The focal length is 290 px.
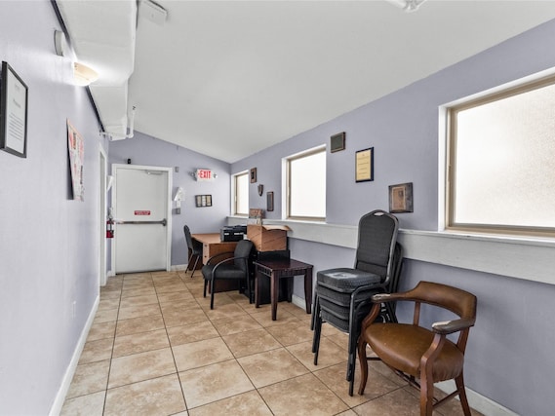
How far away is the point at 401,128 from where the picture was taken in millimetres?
2458

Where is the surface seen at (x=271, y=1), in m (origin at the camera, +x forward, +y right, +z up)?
(1.83, -0.03, 1.28)

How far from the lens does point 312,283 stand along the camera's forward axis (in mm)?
3599

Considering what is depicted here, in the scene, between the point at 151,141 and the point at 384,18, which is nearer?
the point at 384,18

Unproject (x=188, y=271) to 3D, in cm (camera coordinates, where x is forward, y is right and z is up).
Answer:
(589, -174, -125)

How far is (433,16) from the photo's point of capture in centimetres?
168

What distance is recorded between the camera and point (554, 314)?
1.51 m

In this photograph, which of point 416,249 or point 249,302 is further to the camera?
point 249,302

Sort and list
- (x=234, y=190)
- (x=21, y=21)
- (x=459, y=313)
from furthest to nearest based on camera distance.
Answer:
1. (x=234, y=190)
2. (x=459, y=313)
3. (x=21, y=21)

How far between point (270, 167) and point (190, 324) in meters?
2.54

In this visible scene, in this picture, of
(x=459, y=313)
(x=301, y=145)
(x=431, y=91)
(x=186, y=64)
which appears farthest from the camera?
(x=301, y=145)

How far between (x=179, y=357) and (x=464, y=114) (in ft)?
9.79

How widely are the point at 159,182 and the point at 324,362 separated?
4.81 metres

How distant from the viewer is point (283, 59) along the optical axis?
244 centimetres

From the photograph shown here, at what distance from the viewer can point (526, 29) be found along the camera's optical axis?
5.37 feet

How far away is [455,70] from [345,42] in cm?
81

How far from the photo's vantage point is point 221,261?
165 inches

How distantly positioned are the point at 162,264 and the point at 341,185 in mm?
4333

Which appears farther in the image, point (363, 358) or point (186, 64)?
point (186, 64)

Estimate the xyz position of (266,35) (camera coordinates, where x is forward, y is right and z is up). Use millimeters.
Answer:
(2173, -75, 1269)

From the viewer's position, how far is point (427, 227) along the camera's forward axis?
7.34 feet

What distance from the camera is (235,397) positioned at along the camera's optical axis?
1994 mm

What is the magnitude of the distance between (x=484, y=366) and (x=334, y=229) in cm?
171
